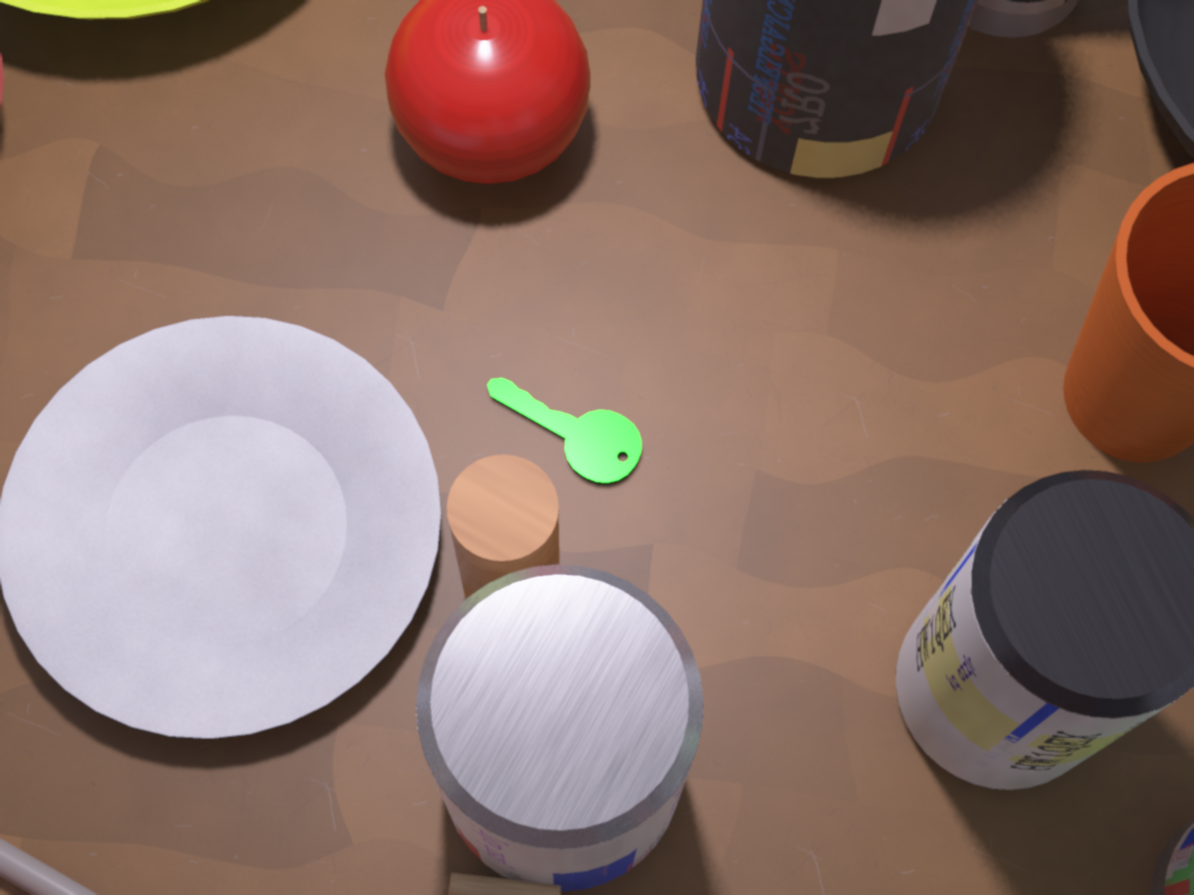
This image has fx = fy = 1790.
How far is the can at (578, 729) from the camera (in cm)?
45.4
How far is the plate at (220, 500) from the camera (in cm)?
59.8
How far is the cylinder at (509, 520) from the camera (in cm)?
49.3
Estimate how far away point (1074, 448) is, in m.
0.600
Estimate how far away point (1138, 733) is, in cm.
56.8
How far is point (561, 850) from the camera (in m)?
0.452
